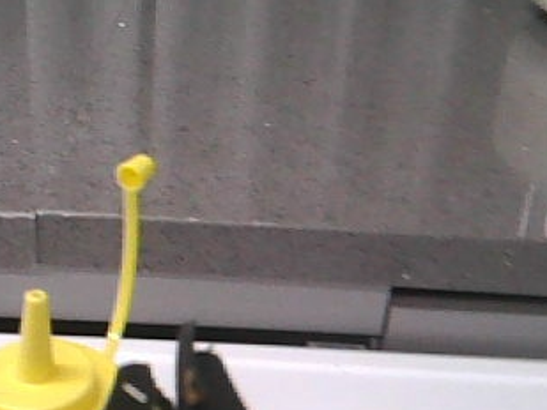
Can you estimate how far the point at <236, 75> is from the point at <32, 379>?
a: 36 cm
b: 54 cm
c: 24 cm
b: 54 cm
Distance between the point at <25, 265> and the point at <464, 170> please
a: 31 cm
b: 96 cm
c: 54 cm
a: 31 cm
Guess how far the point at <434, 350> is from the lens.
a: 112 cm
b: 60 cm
b: 60 cm
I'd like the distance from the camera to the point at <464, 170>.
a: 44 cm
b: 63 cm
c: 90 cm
b: 63 cm
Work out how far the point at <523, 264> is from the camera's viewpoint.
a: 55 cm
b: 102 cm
a: 55 cm
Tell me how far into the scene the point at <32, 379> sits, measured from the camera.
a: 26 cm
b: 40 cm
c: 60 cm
a: 26 cm
